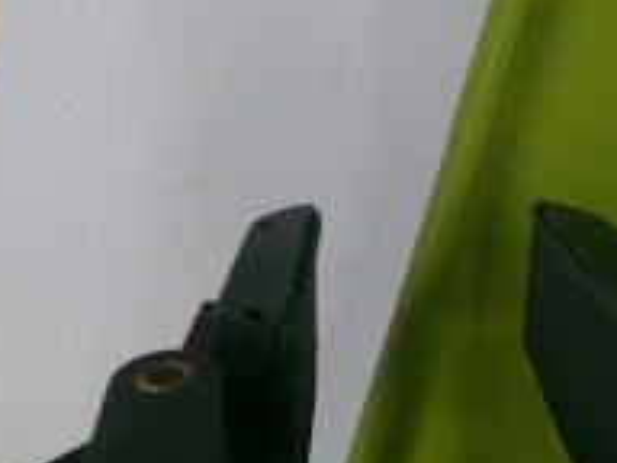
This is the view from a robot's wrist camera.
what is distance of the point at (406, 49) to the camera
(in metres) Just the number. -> 0.252
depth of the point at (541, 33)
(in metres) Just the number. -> 0.096
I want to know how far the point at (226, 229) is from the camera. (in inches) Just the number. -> 11.2
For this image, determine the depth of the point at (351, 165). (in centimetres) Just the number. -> 25.9
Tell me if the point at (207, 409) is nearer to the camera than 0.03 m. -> No
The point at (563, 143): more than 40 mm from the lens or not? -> Yes
